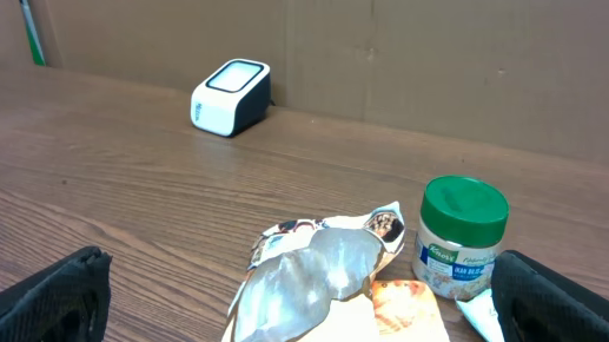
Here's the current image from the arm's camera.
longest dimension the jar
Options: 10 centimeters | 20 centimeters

10 centimeters

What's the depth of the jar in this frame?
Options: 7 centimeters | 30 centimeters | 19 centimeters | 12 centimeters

30 centimeters

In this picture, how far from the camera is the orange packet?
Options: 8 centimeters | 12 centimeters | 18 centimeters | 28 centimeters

28 centimeters

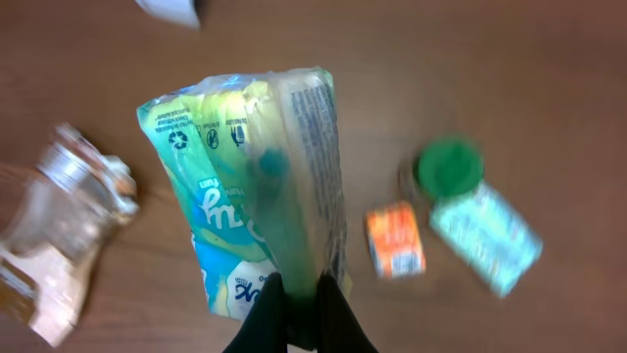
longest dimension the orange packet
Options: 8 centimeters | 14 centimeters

8 centimeters

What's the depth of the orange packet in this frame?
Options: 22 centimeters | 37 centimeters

37 centimeters

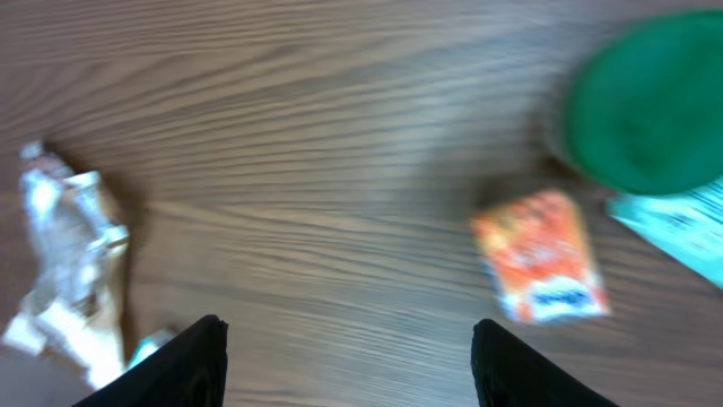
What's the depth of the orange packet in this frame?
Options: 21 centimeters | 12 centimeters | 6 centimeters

21 centimeters

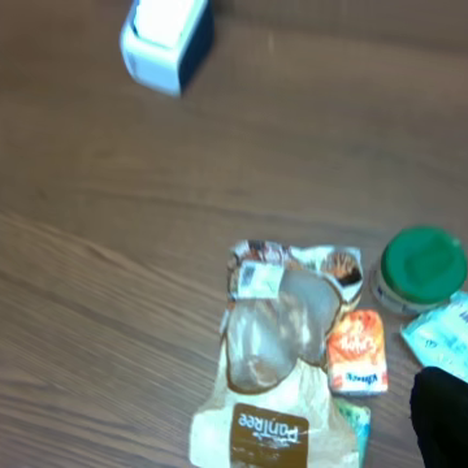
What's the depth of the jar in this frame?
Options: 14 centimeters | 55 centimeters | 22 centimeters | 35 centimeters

35 centimeters

